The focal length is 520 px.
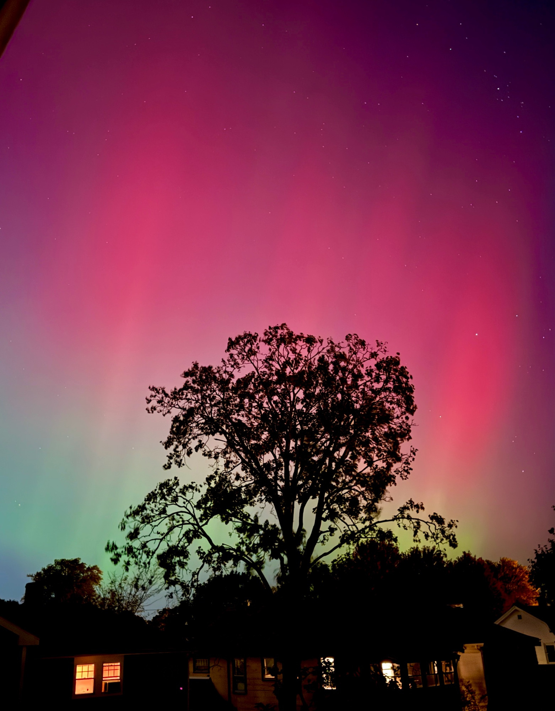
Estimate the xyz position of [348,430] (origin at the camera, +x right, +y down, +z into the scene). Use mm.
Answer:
(2950, 3128, 21703)

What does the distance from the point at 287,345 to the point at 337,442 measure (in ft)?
15.1

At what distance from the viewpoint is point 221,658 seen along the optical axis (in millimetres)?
36156

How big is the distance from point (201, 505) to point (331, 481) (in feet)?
18.1

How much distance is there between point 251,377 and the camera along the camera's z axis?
2227cm

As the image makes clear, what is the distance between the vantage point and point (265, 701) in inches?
1284

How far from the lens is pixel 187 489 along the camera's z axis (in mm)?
21688

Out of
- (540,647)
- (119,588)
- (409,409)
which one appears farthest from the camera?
(119,588)

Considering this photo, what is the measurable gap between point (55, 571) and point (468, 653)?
58164 mm

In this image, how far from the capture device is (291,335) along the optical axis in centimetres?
2209

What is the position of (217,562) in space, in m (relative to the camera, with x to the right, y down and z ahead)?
(-2.39, 8.33, 20.86)

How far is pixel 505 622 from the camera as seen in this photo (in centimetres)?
4672

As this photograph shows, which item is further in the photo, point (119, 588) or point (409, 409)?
point (119, 588)

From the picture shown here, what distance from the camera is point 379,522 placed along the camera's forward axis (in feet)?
70.7

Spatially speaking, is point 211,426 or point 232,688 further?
point 232,688

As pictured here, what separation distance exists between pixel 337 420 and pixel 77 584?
214ft

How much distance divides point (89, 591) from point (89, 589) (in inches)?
7.4

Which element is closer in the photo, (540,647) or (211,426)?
(211,426)

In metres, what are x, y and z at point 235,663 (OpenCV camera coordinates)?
(-2.89, 20.99, 35.34)

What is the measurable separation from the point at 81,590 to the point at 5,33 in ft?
269

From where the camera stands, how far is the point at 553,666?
40688 millimetres

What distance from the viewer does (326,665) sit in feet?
63.5

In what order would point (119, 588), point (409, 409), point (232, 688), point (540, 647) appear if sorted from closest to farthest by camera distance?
1. point (409, 409)
2. point (232, 688)
3. point (540, 647)
4. point (119, 588)
